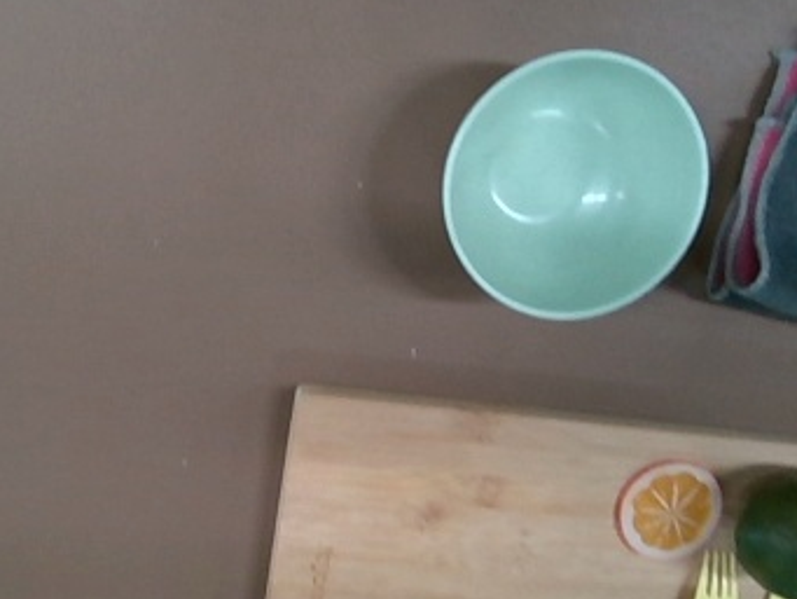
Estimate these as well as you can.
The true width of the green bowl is 11.6 centimetres.
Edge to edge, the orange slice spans 5.8 centimetres.
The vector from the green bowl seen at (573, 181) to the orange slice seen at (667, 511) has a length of 18.9 centimetres.
